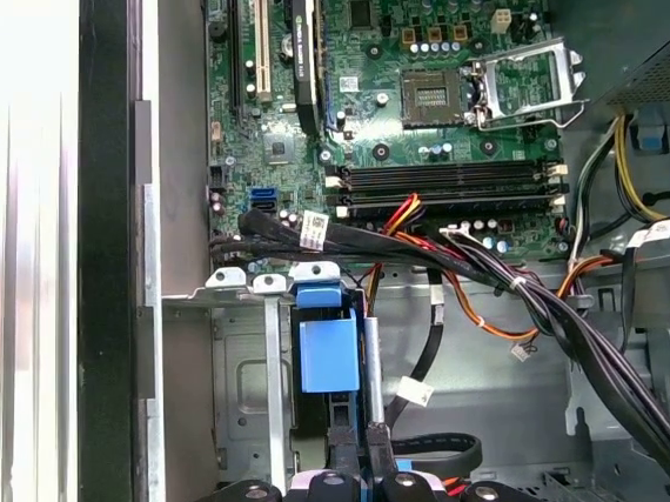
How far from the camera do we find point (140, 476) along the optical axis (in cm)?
15.2

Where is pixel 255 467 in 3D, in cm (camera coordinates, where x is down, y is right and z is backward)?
(14.5, -5.3, -30.7)

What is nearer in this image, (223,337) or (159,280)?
(159,280)

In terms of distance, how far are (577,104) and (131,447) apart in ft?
1.03

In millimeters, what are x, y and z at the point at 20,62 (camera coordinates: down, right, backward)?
(-143, -239, -353)

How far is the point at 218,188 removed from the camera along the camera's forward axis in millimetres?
310

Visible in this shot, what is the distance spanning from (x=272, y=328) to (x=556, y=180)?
0.24 m

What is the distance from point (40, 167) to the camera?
34.2 centimetres

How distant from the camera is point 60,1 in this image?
0.36m

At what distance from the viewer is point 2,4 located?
0.36 m

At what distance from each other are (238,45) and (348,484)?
0.30 meters

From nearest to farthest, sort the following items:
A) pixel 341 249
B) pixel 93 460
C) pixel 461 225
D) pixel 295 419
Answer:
pixel 93 460
pixel 295 419
pixel 341 249
pixel 461 225

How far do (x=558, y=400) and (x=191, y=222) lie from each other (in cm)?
27.2

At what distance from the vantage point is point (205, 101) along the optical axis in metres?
0.33

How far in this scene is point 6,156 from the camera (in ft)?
1.13

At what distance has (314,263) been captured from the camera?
0.17 m

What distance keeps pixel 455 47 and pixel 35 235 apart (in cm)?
32.9

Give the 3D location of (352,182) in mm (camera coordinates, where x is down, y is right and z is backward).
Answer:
(-45, 11, -312)

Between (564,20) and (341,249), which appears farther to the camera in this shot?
(564,20)

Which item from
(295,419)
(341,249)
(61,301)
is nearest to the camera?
(295,419)

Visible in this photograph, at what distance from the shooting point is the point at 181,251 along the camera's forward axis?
0.26 meters

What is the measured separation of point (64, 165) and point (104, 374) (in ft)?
0.82

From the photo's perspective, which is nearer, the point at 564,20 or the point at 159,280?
the point at 159,280
